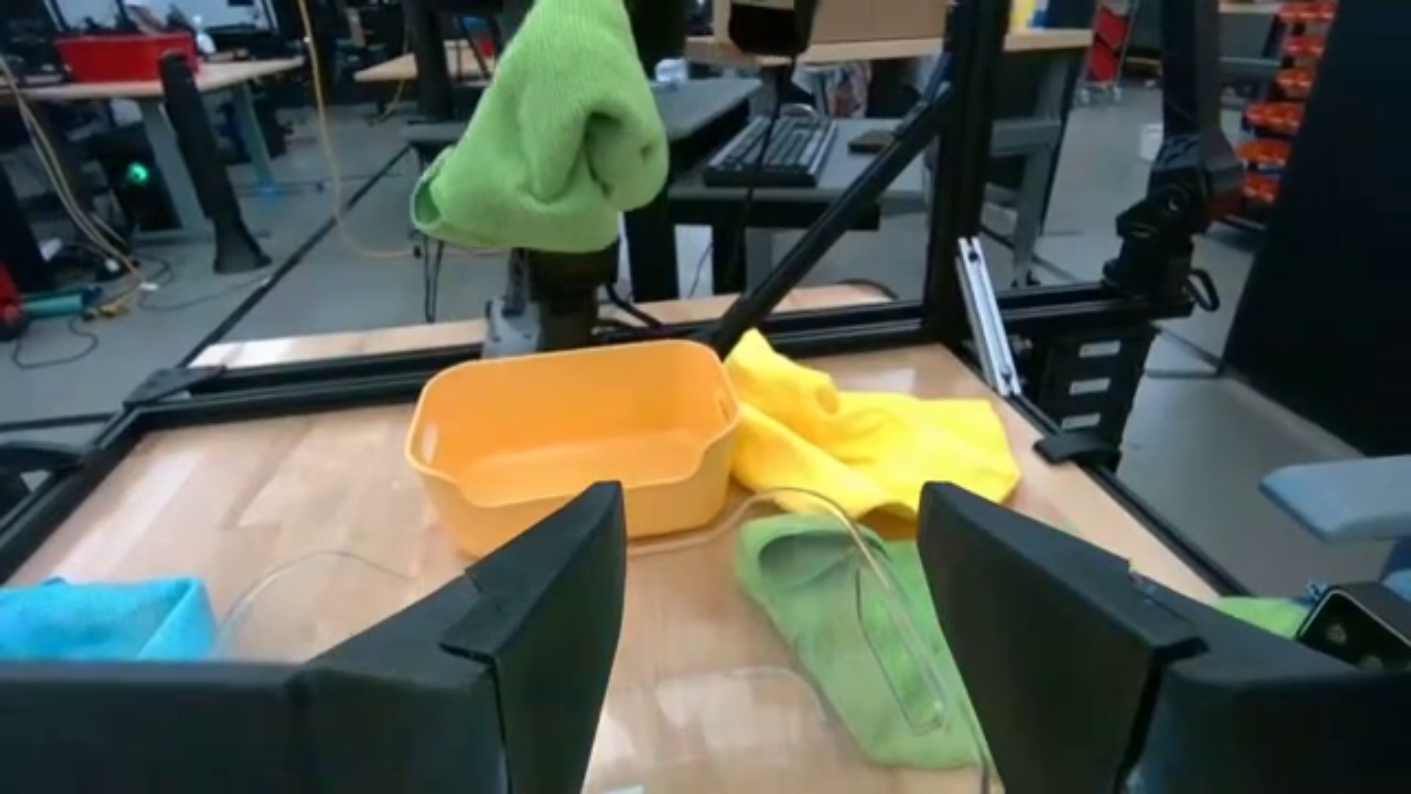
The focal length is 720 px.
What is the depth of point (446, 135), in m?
1.06
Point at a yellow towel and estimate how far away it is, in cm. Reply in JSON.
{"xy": [854, 444], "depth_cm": 51.0}
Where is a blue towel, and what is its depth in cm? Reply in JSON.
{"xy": [144, 618], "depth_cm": 35.2}
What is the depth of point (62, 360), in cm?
270.1
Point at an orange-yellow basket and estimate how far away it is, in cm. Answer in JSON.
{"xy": [545, 422], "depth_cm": 54.1}
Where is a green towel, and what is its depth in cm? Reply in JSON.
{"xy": [556, 162], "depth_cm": 26.1}
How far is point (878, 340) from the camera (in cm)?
69.9
